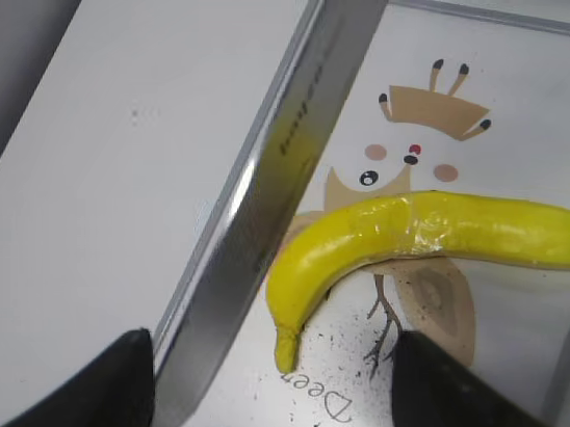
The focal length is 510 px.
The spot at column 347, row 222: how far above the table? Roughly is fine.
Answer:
approx. 3 centimeters
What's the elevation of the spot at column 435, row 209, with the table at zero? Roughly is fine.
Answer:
approx. 3 centimeters
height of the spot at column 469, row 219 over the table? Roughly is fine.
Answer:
approx. 3 centimeters
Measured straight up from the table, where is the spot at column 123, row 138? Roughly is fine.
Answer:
approx. 0 centimeters
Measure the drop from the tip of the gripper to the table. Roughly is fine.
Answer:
approx. 18 centimeters
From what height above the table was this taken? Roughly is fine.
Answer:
approx. 30 centimeters
